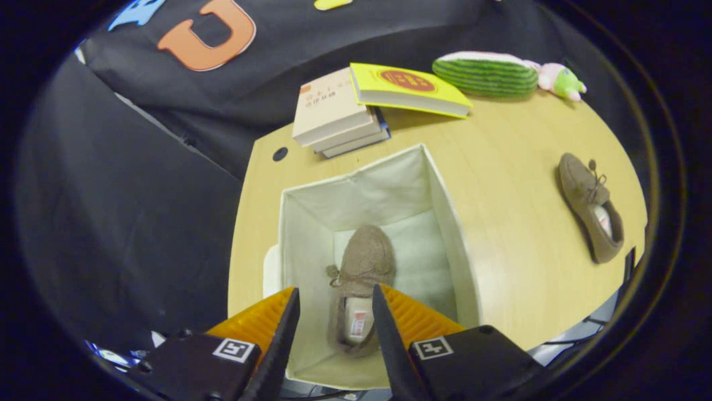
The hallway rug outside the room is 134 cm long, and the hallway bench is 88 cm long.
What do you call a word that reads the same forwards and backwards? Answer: A palindrome.
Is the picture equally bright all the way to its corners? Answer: No, the corners fade to black.
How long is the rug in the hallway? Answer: The hallway rug is 134 cm long.
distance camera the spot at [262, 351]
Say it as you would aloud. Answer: seven centimetres
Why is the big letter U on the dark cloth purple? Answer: It isn't purple; it's orange.
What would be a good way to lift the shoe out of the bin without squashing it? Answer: Grip it gently across its sides and lift straight up.
